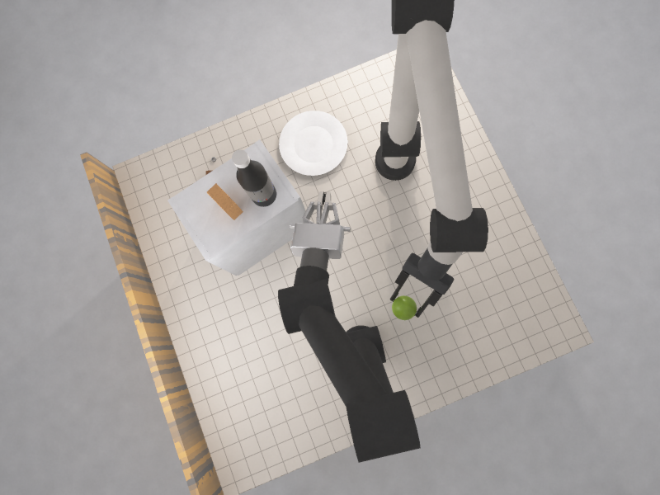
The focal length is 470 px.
What's the depth of the bottle at (254, 179) in this frame (m)? A rough figure will do. 0.9
what is the distance from camera to the plate at (313, 143) minus the distance to the box at (224, 201)
[m] A rough figure will do. 0.4
Please tell me whether the spot at pixel (134, 87) or the spot at pixel (411, 167) is farther from the camera. spot at pixel (134, 87)
Please report the distance between the lens and the spot at pixel (355, 195). [m] A rough figure will do. 1.4
How far away does the spot at pixel (320, 166) sit from the point where this was shot (m)? A rough figure will do. 1.4
Find the distance between the bottle at (254, 179) and the plate at (313, 143). [m] A rough figure will do. 0.5
Check whether the distance from the camera to the spot at pixel (646, 274) exceeds 0.8 m. Yes or no? Yes.
